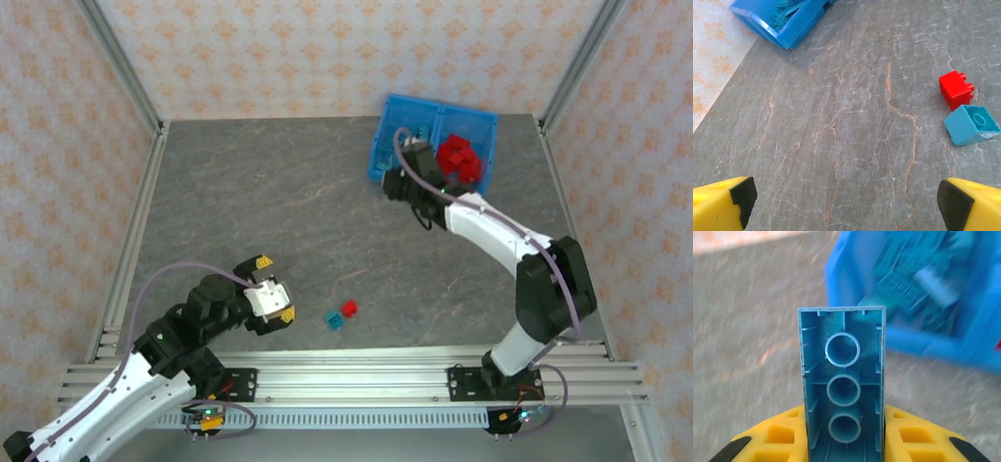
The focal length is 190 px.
Prompt: Does the end effector have to travel left to line up with the loose red brick near <955, 89>? (Y/N)
Response: N

Prompt: Does the end effector have to travel left to line up with the loose light-blue brick near <972, 125>? (Y/N)
Response: N

Prompt: How far from the camera would you say the loose light-blue brick near <972, 125> is?
Response: about 176 mm

